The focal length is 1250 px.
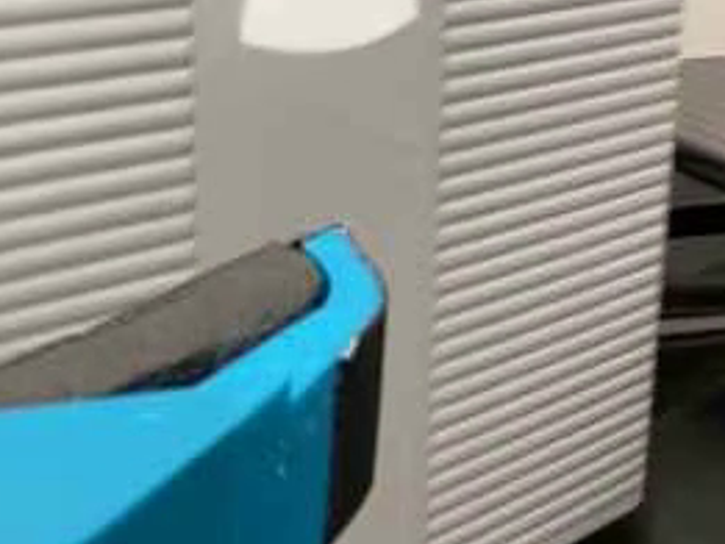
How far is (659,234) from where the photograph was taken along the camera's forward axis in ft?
1.368

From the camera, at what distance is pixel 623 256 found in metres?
0.406

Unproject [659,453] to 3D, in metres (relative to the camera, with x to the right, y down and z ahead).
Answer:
(0.116, 0.071, 0.540)

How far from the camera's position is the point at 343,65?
1.020 feet

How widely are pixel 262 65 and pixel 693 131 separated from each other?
250 mm

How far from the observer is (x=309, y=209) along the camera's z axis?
0.319 meters

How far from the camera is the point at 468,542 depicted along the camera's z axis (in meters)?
0.397

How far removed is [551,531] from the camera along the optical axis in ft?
1.391

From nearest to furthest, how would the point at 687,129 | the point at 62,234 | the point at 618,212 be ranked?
the point at 62,234 < the point at 618,212 < the point at 687,129

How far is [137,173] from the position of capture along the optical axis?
0.283 meters

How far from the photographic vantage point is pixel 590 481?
0.429m

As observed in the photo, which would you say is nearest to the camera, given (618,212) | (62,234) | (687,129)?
(62,234)

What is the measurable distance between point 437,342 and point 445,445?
0.109 ft

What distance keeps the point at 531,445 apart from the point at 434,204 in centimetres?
9.5

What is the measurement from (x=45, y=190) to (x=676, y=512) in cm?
31.8

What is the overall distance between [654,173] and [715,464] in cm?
17.6

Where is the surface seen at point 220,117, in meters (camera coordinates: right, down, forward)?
(-0.033, -0.036, 0.293)

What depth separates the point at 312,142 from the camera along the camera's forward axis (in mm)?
312

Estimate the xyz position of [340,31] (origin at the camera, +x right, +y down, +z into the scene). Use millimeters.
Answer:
(-5, -59, 307)

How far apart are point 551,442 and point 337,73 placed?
154 millimetres

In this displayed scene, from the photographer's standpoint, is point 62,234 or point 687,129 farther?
point 687,129

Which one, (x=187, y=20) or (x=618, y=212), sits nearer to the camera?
(x=187, y=20)
